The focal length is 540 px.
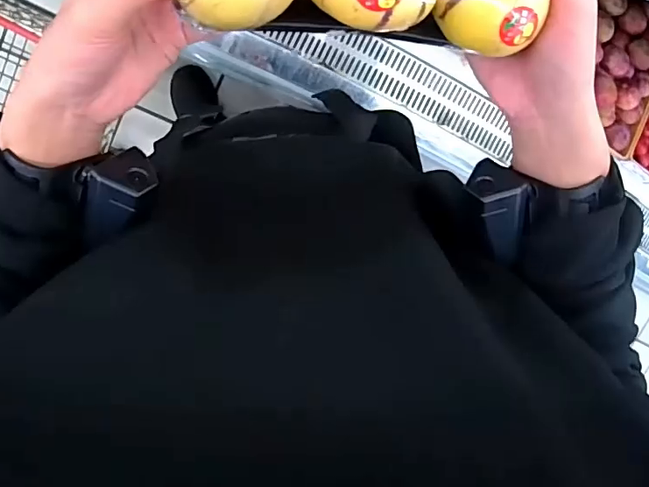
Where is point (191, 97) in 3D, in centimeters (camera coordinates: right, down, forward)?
(-34.8, -38.6, 135.8)

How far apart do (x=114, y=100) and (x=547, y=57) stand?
218 millimetres

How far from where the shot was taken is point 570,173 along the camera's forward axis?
28.1 cm

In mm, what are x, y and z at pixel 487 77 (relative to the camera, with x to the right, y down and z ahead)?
(93, -91, 281)

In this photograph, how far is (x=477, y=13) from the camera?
22.2 cm

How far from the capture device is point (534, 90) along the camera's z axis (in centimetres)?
26.1

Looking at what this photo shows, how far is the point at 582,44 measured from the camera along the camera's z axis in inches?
9.01

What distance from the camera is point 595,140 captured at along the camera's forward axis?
0.876ft

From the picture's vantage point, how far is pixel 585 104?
249 millimetres

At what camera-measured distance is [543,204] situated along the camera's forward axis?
0.30 m

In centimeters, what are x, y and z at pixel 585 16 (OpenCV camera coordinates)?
(13.0, -10.7, 22.4)

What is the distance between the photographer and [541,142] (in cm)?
28.1

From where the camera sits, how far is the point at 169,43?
259 millimetres
